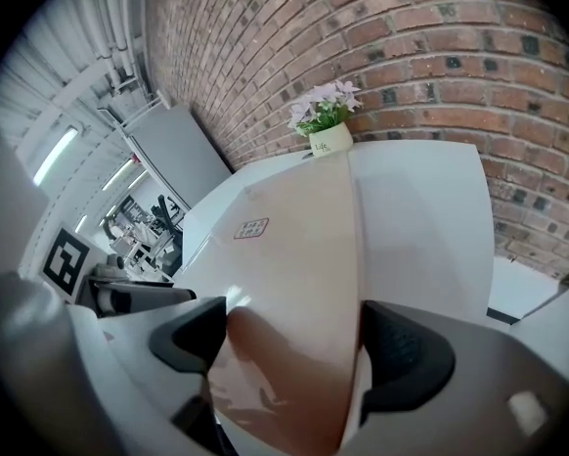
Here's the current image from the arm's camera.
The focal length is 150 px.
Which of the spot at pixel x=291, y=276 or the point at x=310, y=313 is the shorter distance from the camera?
the point at x=310, y=313
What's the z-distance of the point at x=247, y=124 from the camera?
722 millimeters
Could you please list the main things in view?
A potted flower, a white table, a glossy beige panel-like object, black gripper fingers, a brick wall, a black-and-white square marker and ceiling lights
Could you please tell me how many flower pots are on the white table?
One
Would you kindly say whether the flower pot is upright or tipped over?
Upright
